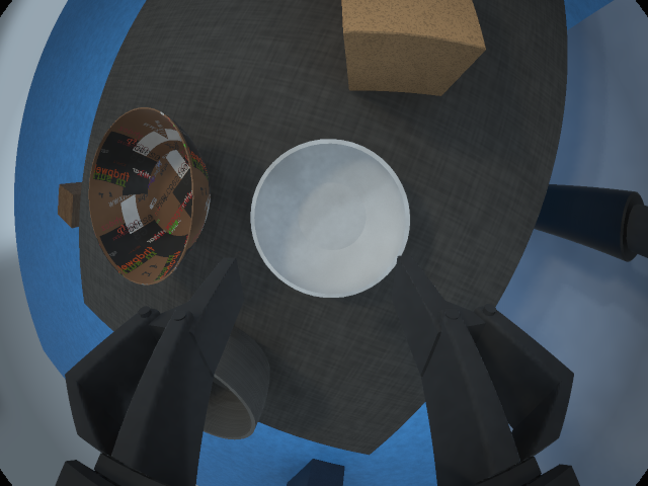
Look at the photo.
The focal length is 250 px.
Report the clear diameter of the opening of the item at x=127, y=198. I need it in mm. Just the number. 138
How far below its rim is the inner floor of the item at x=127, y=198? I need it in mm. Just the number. 61
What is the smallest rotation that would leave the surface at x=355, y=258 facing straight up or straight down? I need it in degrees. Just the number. 29
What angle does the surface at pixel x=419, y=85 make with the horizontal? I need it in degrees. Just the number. 90
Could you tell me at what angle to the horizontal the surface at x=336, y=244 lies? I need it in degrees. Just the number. 1
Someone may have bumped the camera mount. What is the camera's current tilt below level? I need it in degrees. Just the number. 75
